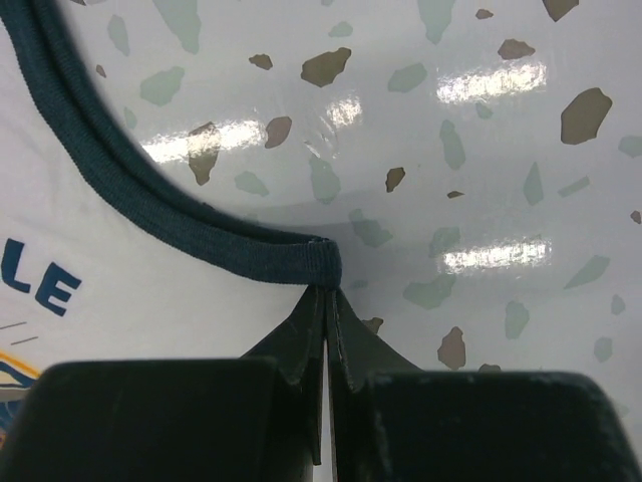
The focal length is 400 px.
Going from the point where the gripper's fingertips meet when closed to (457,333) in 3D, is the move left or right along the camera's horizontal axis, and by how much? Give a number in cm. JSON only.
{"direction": "right", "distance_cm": 5.6}

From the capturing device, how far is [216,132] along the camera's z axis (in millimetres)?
155

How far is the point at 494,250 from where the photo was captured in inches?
6.05

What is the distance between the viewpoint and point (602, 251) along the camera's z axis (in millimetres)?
148

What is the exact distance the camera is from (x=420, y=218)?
15.4cm

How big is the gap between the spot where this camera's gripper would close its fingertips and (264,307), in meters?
0.040

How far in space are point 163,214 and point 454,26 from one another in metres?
0.133

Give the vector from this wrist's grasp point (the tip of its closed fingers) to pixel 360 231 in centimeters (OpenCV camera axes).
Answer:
(1.4, -2.4, 1.0)

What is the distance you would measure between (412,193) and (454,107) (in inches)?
1.33

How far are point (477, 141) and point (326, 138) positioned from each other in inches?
2.19

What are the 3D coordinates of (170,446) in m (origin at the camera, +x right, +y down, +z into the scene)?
(-0.012, 0.015, 0.029)

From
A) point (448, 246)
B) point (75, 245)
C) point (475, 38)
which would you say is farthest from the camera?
point (75, 245)

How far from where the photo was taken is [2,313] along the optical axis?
7.92 inches

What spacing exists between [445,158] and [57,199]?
0.168 meters

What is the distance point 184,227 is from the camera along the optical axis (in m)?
0.168

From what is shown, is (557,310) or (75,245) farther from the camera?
(75,245)

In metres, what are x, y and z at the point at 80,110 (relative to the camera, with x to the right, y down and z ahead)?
(-0.102, -0.056, 0.160)

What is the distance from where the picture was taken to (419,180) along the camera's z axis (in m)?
0.150

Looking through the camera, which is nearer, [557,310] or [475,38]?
[475,38]

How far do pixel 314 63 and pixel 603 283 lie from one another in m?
0.138

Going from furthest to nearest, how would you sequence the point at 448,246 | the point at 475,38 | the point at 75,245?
the point at 75,245, the point at 448,246, the point at 475,38

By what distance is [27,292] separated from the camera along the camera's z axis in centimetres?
19.4

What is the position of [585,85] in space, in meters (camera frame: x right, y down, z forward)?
(0.087, -0.054, 0.132)

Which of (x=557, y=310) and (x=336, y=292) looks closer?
(x=336, y=292)

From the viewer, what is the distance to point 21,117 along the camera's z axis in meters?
0.166

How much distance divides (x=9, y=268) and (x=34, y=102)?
0.277 feet

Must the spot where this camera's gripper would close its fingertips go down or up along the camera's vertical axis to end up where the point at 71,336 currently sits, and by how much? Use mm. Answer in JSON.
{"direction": "down", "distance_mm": 28}
